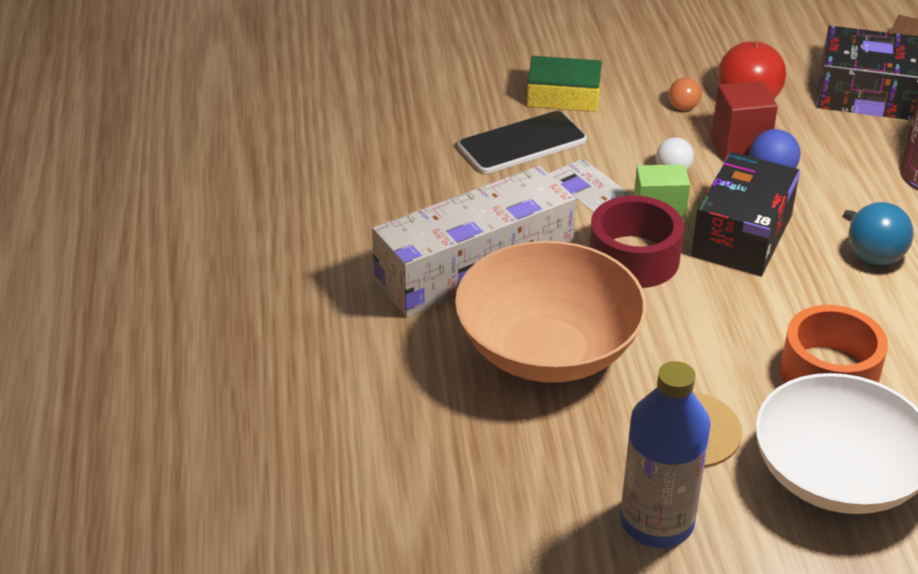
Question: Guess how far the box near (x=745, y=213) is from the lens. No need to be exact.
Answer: Around 1.5 m.

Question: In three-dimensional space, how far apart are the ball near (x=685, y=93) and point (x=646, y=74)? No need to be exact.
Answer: Around 0.1 m.

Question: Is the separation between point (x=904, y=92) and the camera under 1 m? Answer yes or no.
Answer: No.

